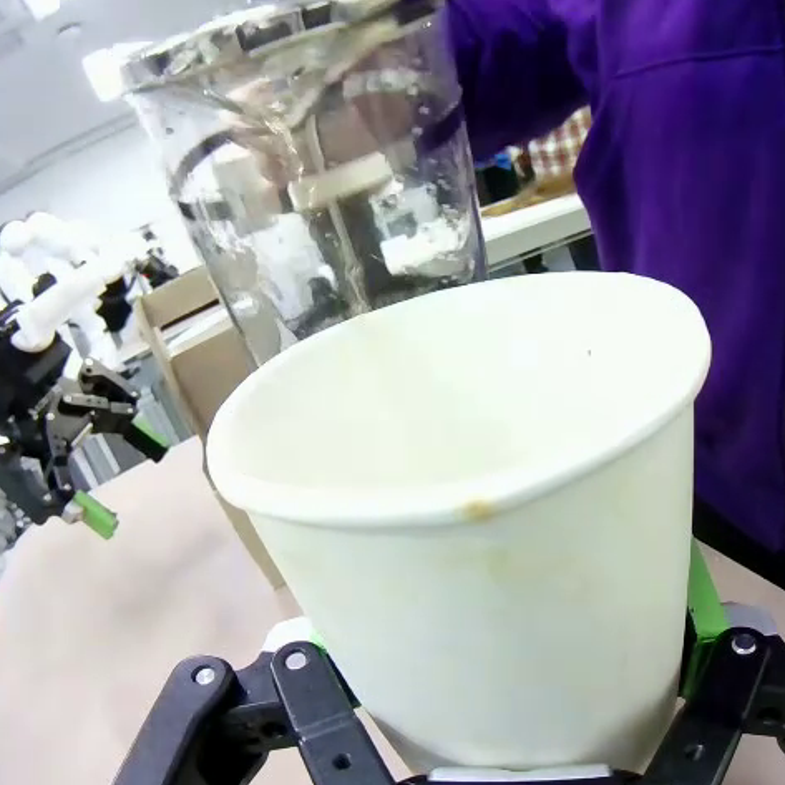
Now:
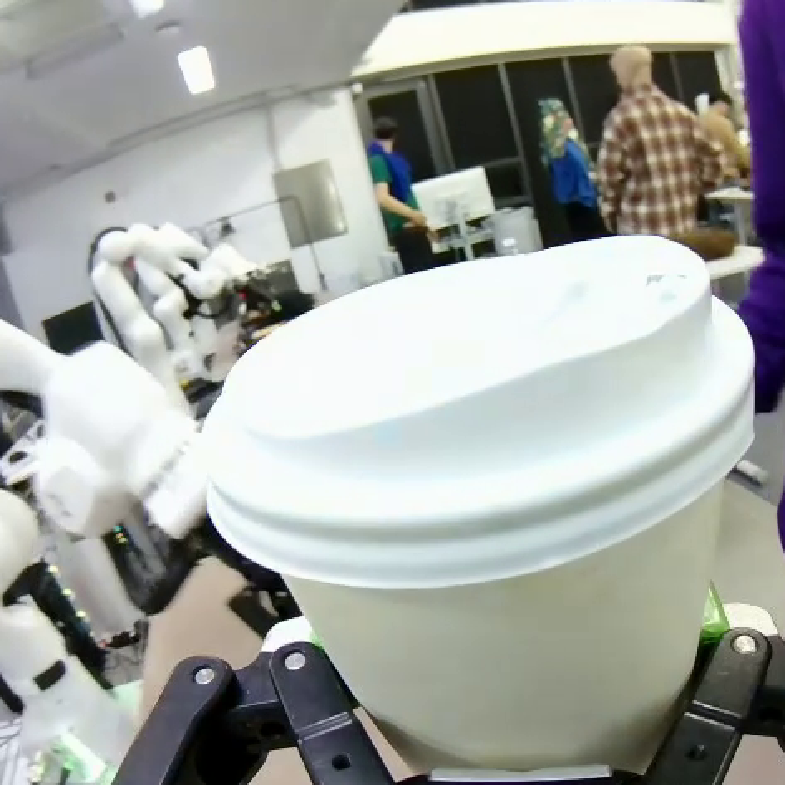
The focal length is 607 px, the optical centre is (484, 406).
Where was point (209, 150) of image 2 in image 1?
[125, 158]
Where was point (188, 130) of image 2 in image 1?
[102, 140]
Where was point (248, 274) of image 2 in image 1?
[148, 253]
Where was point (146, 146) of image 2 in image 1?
[62, 162]
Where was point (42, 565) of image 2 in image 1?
out of view
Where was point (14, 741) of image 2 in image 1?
out of view
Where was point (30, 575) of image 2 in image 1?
out of view
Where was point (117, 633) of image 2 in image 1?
hidden
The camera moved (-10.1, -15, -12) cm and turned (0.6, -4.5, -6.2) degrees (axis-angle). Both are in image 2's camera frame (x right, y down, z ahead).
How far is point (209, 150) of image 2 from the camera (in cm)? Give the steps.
Same point in image 1: (125, 158)
Lens distortion: too large to triangulate
Depth: about 512.7 cm
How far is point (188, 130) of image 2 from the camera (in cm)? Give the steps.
Same point in image 1: (102, 140)
Lens distortion: too large to triangulate
Depth: about 498.6 cm
